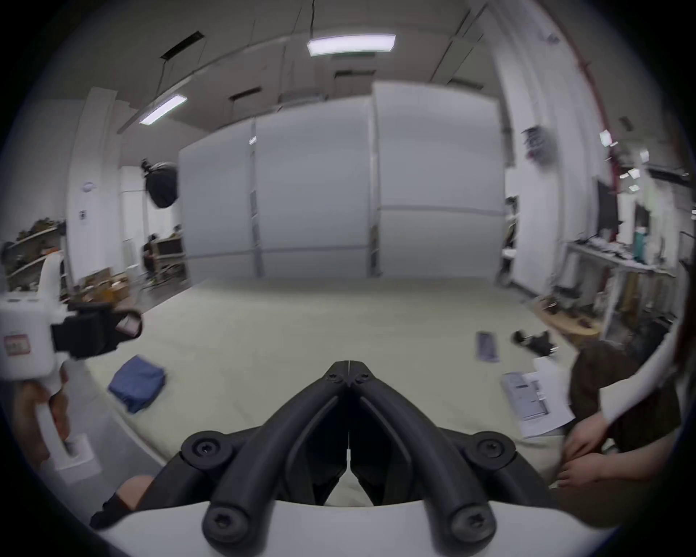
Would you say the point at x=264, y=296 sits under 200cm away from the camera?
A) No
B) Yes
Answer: B
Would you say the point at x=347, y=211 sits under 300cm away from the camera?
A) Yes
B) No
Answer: A
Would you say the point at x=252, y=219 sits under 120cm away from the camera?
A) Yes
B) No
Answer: B
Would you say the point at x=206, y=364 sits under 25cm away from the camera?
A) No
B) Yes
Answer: A
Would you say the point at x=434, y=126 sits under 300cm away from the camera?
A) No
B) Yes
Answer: B
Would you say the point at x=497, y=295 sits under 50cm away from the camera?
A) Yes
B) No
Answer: B
